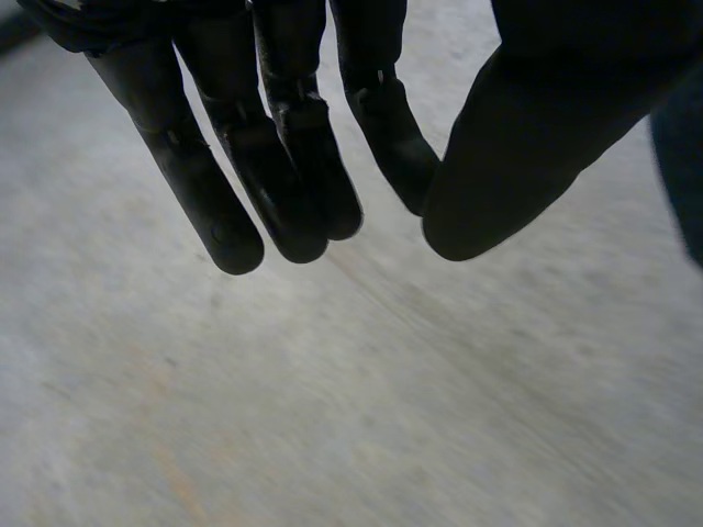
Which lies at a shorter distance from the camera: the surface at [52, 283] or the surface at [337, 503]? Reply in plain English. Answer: Closer: the surface at [337, 503]
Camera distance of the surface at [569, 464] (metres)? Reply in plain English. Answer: Roughly 0.47 m from the viewpoint.
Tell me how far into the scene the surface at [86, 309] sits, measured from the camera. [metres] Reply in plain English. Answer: Roughly 0.67 m from the viewpoint.
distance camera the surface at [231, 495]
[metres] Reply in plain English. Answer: It's roughly 0.50 m from the lens.
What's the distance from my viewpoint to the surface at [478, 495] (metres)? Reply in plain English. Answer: It's about 0.46 m away.
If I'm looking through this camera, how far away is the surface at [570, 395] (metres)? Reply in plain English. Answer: Close to 0.50 m.
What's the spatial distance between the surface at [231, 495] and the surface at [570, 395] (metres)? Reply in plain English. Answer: 0.41 m
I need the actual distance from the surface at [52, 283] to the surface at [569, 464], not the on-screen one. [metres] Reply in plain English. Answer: About 0.79 m, straight-line.
